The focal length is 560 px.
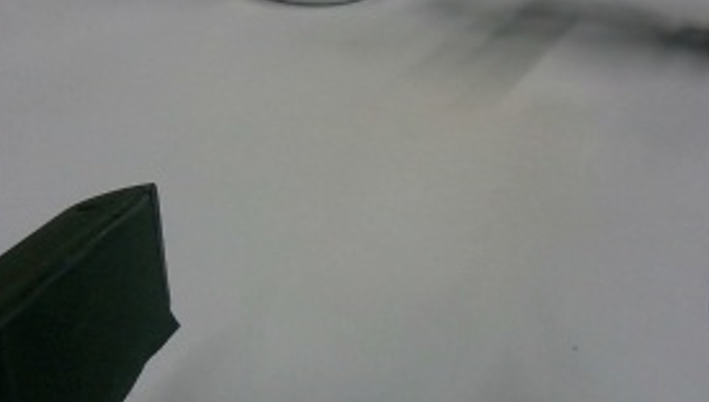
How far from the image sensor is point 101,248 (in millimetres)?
78

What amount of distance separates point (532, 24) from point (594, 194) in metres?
0.195

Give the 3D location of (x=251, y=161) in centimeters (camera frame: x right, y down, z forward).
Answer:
(-4.8, -1.9, 26.6)

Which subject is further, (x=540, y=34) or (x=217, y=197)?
(x=540, y=34)

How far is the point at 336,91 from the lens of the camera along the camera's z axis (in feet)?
1.048

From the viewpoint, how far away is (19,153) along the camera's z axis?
0.267 m

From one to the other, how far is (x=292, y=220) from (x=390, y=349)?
0.074m

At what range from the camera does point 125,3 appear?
15.98 inches

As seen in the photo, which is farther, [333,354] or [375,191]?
[375,191]

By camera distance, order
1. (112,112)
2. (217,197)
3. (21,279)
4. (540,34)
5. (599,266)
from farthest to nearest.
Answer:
(540,34)
(112,112)
(217,197)
(599,266)
(21,279)

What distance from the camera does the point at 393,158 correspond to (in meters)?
0.272

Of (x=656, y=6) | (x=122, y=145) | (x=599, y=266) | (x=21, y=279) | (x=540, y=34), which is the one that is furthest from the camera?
(x=656, y=6)

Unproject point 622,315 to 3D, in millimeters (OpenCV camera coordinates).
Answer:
(98, 42, 200)

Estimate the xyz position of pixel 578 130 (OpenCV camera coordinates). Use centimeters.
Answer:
(12.1, -3.8, 29.5)

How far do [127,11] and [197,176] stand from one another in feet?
0.670

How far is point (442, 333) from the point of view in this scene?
19.4 cm

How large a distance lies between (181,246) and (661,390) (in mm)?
179

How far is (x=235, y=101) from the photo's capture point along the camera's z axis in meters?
0.308

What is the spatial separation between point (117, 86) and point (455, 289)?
0.223m

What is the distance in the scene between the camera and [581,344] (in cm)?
19.1

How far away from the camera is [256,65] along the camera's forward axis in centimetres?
34.0

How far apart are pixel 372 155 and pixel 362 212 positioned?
1.65 inches

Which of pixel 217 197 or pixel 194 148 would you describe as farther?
pixel 194 148
